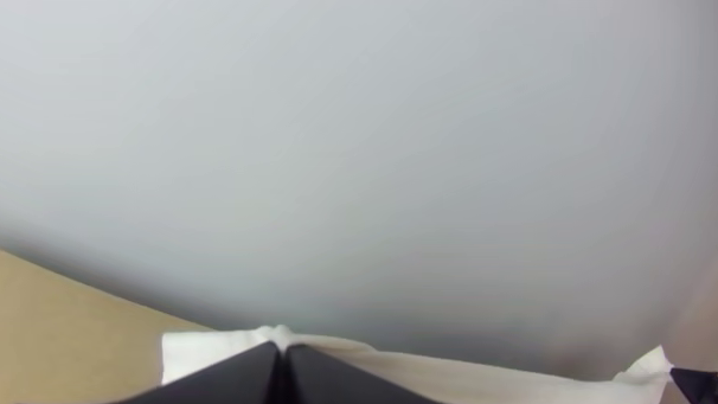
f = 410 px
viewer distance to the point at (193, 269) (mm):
448
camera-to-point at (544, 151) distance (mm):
481
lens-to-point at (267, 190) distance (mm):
430
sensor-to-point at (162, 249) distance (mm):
430
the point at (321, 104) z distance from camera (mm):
407
